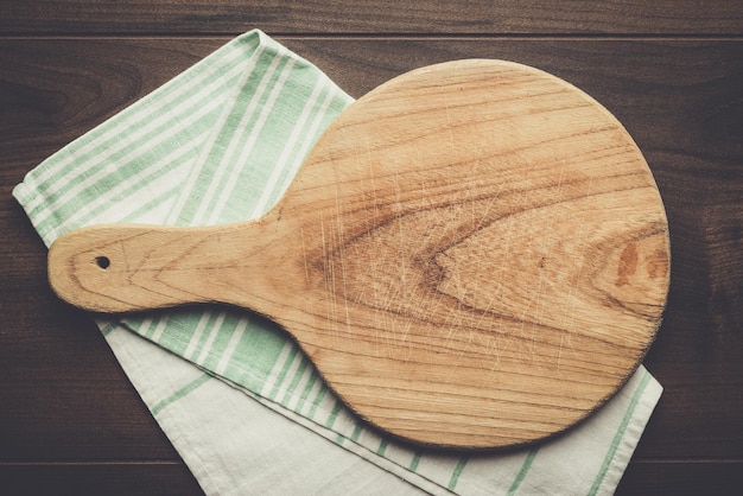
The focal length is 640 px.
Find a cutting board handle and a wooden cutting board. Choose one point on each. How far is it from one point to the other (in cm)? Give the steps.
Cutting board handle: pixel (151, 265), depth ≈ 39.5 cm
Wooden cutting board: pixel (433, 255), depth ≈ 39.7 cm
Gap in the image plane ≈ 17.4 cm
Depth gap = 39.7 - 39.5 = 0.2 cm
Distance = sqrt(gap in the image plane^2 + depth gap^2) = sqrt(17.4^2 + 0.2^2) = 17.4 cm
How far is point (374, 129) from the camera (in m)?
0.398
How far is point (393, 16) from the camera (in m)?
0.434
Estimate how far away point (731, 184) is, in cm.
43.0
